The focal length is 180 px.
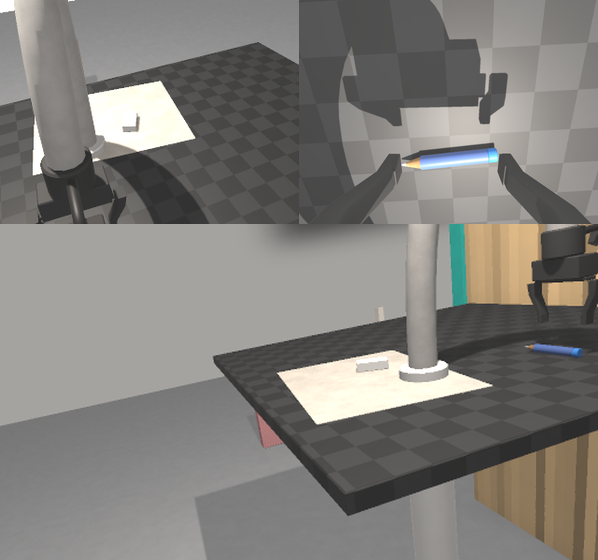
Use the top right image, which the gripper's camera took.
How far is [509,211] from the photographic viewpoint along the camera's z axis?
0.25 m

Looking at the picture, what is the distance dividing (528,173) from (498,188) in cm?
4.3

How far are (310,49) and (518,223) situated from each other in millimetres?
337

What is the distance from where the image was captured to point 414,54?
0.18 m

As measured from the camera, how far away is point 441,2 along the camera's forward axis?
0.16m

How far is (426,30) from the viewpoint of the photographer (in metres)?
0.17

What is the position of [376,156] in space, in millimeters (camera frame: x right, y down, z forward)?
(-87, 54, 215)

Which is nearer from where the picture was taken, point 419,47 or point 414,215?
point 419,47

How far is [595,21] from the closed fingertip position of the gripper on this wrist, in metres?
0.19

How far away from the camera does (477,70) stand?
0.18 m

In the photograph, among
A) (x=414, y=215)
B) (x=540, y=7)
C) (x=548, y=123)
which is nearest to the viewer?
(x=540, y=7)

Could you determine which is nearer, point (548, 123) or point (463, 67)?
point (463, 67)

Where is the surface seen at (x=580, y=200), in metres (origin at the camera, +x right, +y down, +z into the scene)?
(0.184, 0.123, 0.246)

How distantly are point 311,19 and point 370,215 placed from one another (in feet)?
0.81

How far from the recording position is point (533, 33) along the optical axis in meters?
0.17

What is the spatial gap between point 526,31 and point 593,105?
0.12 m

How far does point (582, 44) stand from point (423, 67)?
161 millimetres

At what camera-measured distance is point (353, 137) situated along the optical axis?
206 mm

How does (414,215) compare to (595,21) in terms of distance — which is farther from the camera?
(414,215)

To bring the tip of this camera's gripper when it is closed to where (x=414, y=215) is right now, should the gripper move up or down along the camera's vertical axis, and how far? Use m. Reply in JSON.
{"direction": "down", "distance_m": 0.100}

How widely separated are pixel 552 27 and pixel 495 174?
0.583 ft

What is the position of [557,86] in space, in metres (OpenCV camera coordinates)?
(0.117, -0.028, 0.190)

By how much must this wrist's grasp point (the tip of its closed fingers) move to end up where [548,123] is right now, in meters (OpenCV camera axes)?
(0.115, -0.031, 0.050)

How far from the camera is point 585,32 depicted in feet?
0.57

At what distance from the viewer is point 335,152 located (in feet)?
0.69

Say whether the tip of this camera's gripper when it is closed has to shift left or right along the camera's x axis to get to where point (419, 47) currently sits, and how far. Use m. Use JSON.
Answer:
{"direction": "left", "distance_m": 0.029}

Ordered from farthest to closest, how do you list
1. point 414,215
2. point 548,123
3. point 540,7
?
point 414,215
point 548,123
point 540,7
